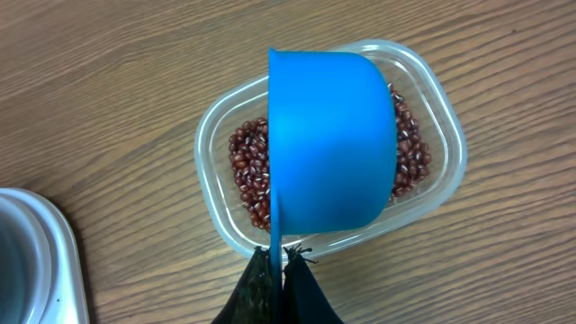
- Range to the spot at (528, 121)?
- 23.7 cm
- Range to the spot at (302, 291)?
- 6.6 cm
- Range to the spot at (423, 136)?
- 19.7 cm
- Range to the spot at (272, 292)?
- 6.7 cm
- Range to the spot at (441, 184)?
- 16.9 cm
